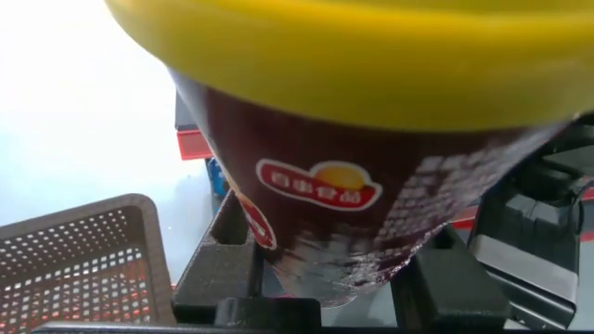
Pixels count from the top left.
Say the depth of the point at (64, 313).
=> 36 centimeters
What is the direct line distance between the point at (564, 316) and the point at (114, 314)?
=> 57 centimeters
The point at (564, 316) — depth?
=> 39 centimeters
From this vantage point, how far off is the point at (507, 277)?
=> 42 centimeters
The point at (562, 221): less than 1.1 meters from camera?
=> Yep
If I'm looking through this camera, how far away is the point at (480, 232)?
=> 46 centimeters
